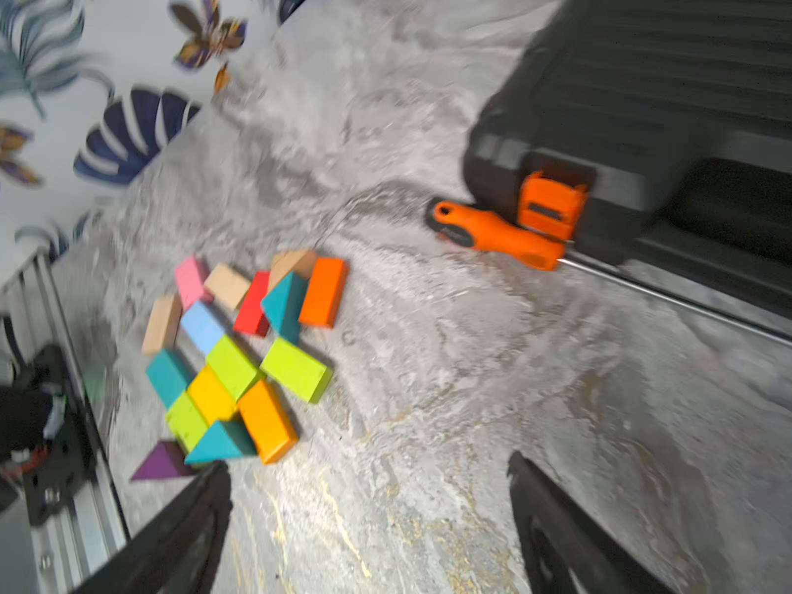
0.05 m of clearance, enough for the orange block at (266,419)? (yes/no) yes
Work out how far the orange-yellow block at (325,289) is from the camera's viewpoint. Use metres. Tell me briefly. It's roughly 0.30 m from the lens.
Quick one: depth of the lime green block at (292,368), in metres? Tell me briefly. Roughly 0.28 m from the viewpoint.
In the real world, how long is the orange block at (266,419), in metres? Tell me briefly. around 0.06 m
